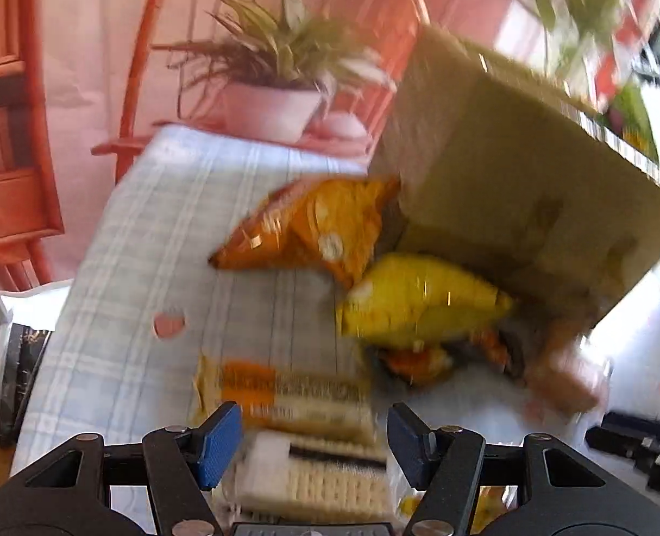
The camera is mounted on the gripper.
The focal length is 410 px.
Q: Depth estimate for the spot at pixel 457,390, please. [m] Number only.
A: 0.314
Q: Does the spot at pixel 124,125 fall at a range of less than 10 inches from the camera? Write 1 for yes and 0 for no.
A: 0
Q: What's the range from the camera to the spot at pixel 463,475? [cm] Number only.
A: 7.1
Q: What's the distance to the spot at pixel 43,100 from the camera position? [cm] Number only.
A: 40.0
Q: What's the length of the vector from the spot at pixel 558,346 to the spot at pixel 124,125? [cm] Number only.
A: 58.7
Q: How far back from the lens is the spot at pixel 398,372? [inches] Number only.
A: 11.8
